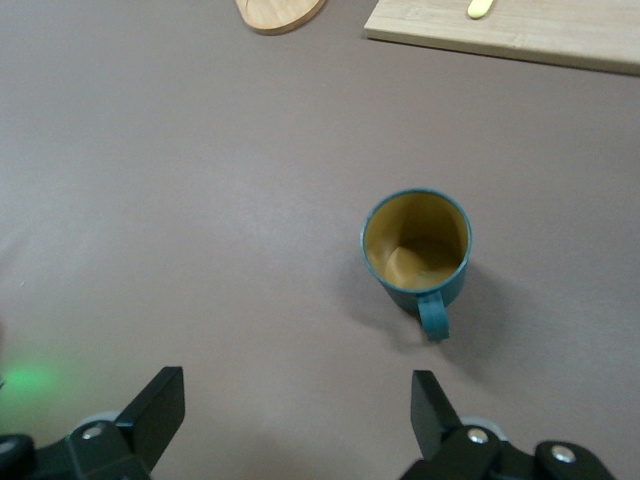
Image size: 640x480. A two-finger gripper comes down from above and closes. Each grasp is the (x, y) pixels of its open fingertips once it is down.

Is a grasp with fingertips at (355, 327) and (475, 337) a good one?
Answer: No

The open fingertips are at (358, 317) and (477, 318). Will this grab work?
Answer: No

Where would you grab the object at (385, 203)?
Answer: [[360, 259], [476, 267]]

